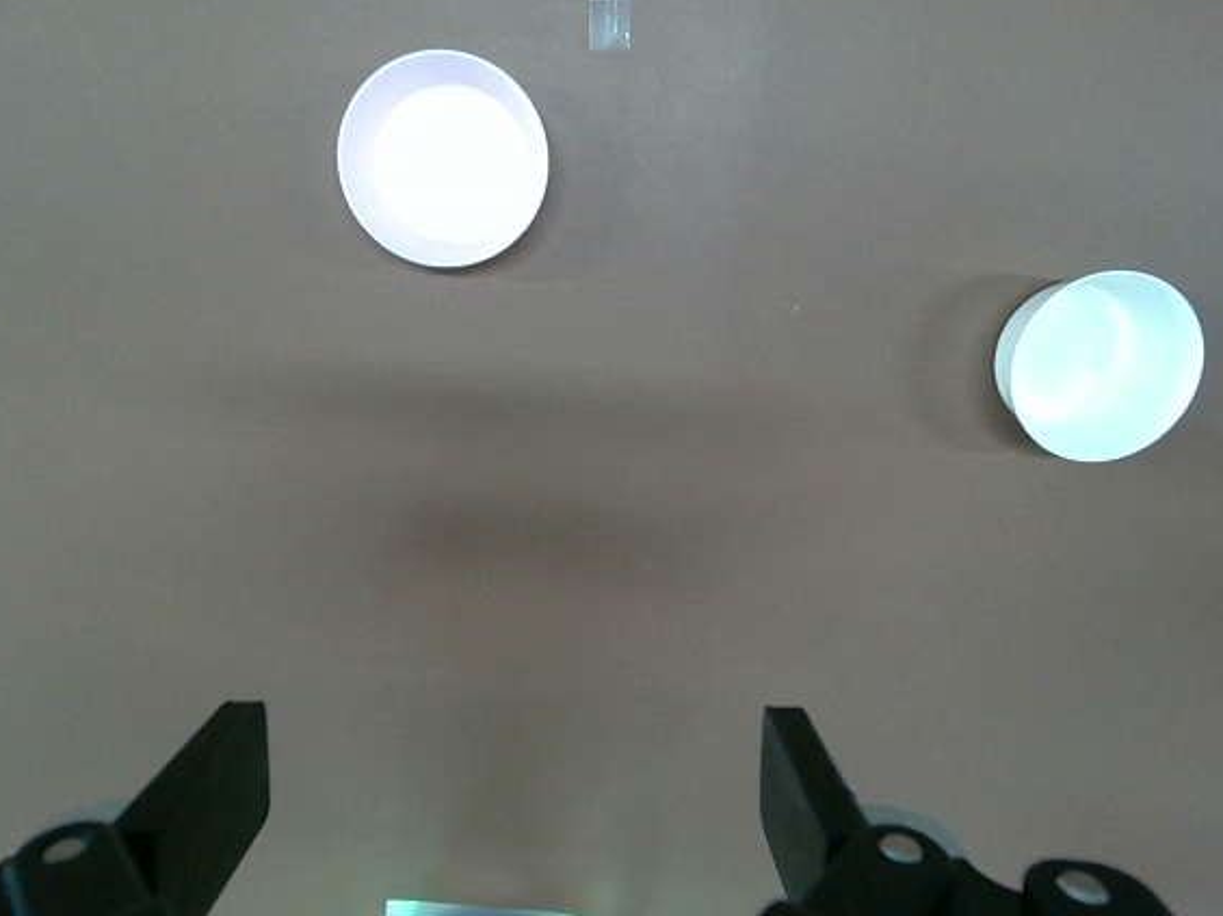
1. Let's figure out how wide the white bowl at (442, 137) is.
I'd put it at 0.123 m.
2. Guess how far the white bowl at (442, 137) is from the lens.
It's about 0.505 m away.
